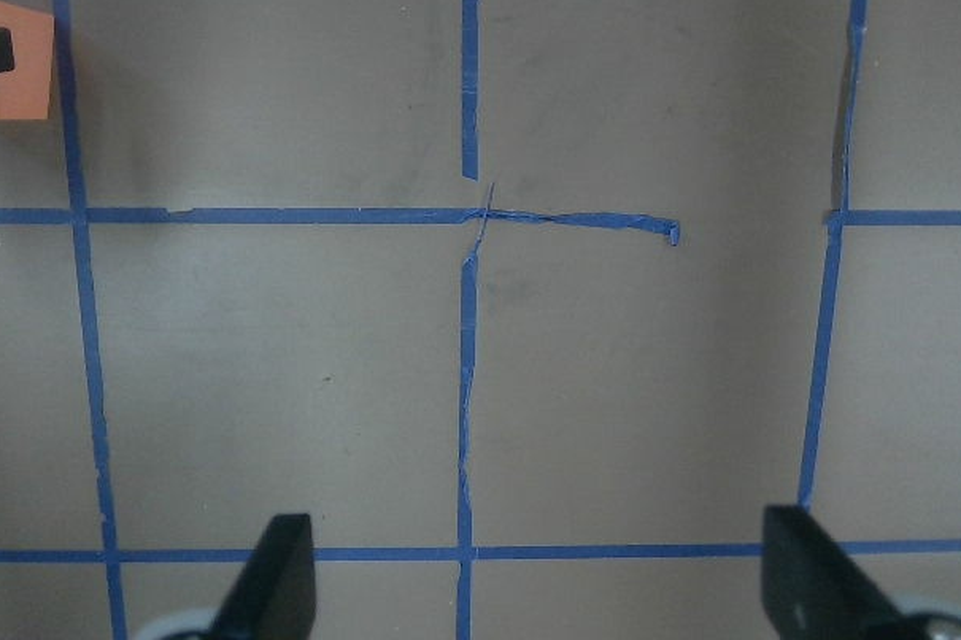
Tell me the along-axis distance from the gripper's tips to the orange block at (21, 91). I need it in mm.
Answer:
267 mm
How far left or right of the fingertips is the orange block at (21, 91)? I need it in mm.
Answer:
Left 273 mm
Looking through the wrist camera, do I go up or down to face the orange block at (21, 91) head-on?
Answer:
Up
